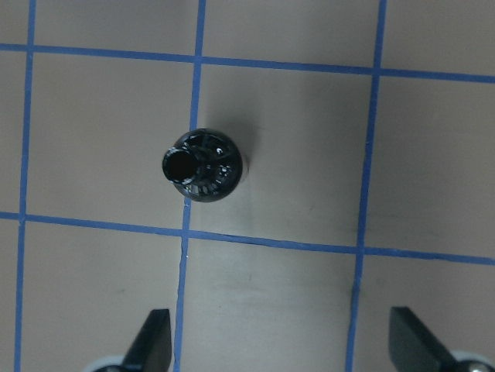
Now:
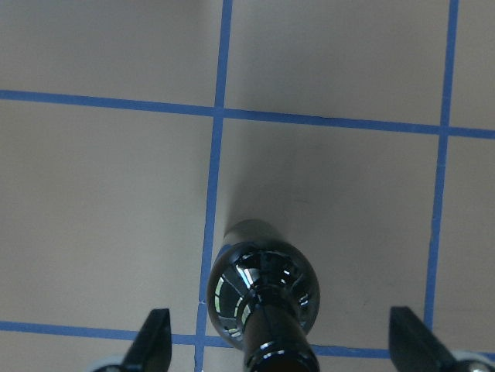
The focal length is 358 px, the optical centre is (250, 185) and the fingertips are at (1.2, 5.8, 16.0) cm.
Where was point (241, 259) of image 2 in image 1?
[189, 138]
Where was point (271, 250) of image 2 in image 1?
[214, 135]
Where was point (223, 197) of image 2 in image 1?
[202, 125]
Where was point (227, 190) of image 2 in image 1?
[204, 120]
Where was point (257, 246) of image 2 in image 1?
[205, 131]
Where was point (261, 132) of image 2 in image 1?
[230, 75]
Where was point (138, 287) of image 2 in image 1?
[139, 192]
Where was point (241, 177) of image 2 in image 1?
[215, 110]
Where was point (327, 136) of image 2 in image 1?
[281, 77]
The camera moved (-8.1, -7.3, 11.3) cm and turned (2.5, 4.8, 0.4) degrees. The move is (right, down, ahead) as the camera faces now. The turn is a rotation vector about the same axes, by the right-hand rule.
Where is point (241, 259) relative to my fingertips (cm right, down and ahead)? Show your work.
In image 1: (189, 138)
Lens distortion: small
With the camera's turn undone = (189, 138) rotated by (-2.5, -4.8, -0.4) degrees = (158, 154)
Disparity in y = 154 - 259 = -105 px
Pixels from centre = 154 - 185 = -31 px
Depth = (focal length · move down - pixels from centre · move ahead) / disparity = (358 · (-7.3) - (-31) · 11.3) / (-105) = (-2613.4 - (-350.3)) / (-105) = -2263.1 / (-105) = 21.6 cm
Right of the camera = (x - centre x) · depth / focal length = (241 - 250) · 21.6 / 358 = -0.5 cm
Down from the camera = (y - centre y) · depth / focal length = (259 - 185) · 21.6 / 358 = 4.5 cm
From the fingertips = (right, down, depth) - fingertips = (-0.5, 4.5, 21.6) - (1.2, 5.8, 16.0) = (-1.7, -1.3, 5.6) cm
If I closed now, would that point be between the fingertips? no
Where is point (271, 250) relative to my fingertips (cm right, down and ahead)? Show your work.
In image 1: (214, 135)
Lens distortion: small
With the camera's turn undone = (214, 135) rotated by (-2.5, -4.8, -0.4) degrees = (183, 151)
Disparity in y = 151 - 250 = -99 px
Pixels from centre = 151 - 185 = -34 px
Depth = (focal length · move down - pixels from centre · move ahead) / disparity = (358 · (-7.3) - (-34) · 11.3) / (-99) = (-2613.4 - (-384.2)) / (-99) = -2229.2 / (-99) = 22.5 cm
Right of the camera = (x - centre x) · depth / focal length = (271 - 250) · 22.5 / 358 = 1.3 cm
Down from the camera = (y - centre y) · depth / focal length = (250 - 185) · 22.5 / 358 = 4.1 cm
From the fingertips = (right, down, depth) - fingertips = (1.3, 4.1, 22.5) - (1.2, 5.8, 16.0) = (0.1, -1.7, 6.5) cm
If I closed now, would that point be between the fingertips? no
